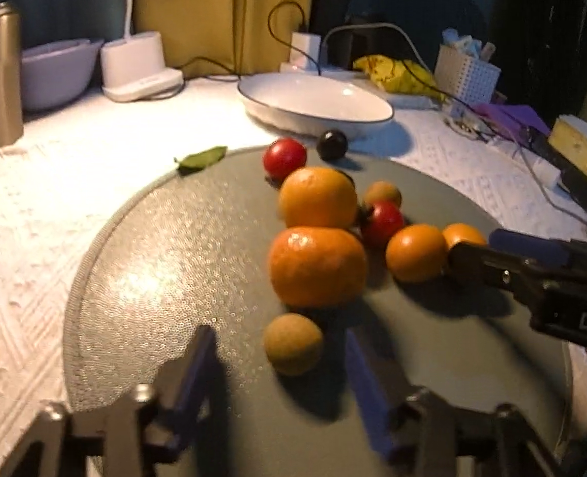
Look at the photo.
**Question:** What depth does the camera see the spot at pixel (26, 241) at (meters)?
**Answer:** About 0.148 m.

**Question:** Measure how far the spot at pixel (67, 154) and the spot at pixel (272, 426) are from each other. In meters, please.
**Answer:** That's roughly 0.275 m.

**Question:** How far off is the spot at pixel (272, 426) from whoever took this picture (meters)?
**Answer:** Estimated at 0.105 m.

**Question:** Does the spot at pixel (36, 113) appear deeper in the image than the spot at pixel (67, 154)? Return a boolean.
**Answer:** True

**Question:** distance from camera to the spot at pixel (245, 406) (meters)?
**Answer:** Its depth is about 0.109 m.

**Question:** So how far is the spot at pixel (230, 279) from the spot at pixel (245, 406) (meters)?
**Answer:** Somewhere around 0.065 m.

